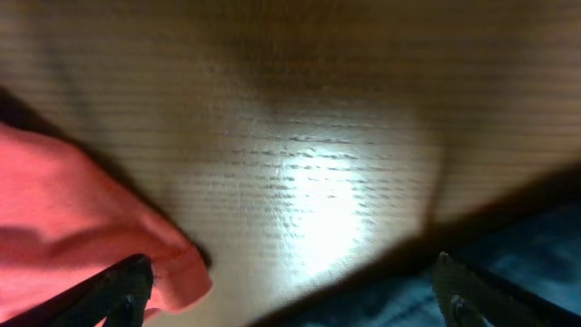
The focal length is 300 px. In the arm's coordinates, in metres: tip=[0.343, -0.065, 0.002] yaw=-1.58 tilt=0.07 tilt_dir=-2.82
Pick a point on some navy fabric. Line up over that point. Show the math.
Navy fabric: at (529, 252)
Going straight down, the gripper lands at: (289, 242)
Gap right in the image ≈ 0.077 m
Gap up in the image ≈ 0.007 m (as if seen from straight overhead; perspective puts the point's pixel below the landing spot)
Image right, in the arm's axes = (cos(yaw), sin(yaw)) = (cos(-1.58), sin(-1.58)) = (-0.009, -1.000)
Image up, in the arm's axes = (-sin(yaw), cos(yaw)) = (1.000, -0.009)
Move = gap right × image right + gap up × image up = 0.077 × (-0.009, -1.000) + 0.007 × (1.000, -0.009) = (0.006, -0.077) m
Goal = tip + move = (0.343, -0.065) + (0.006, -0.077) = (0.349, -0.142) m
Length of the move = √(0.006² + (-0.077)²) = 0.077 m
Already lined up (within 0.02 m)? 0.077 ≥ 0.02, so no
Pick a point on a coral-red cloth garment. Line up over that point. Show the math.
Coral-red cloth garment: at (77, 223)
Going straight down, the gripper lands at: (289, 242)
Gap right in the image ≈ -0.069 m
Gap up in the image ≈ 0.011 m
Image right, in the arm's axes = (cos(yaw), sin(yaw)) = (cos(-1.58), sin(-1.58)) = (-0.009, -1.000)
Image up, in the arm's axes = (-sin(yaw), cos(yaw)) = (1.000, -0.009)
Move = gap right × image right + gap up × image up = -0.069 × (-0.009, -1.000) + 0.011 × (1.000, -0.009) = (0.012, 0.069) m
Goal = tip + move = (0.343, -0.065) + (0.012, 0.069) = (0.355, 0.004) m
Length of the move = √(0.012² + 0.069²) = 0.070 m
Already lined up (within 0.02 m)? 0.070 ≥ 0.02, so no
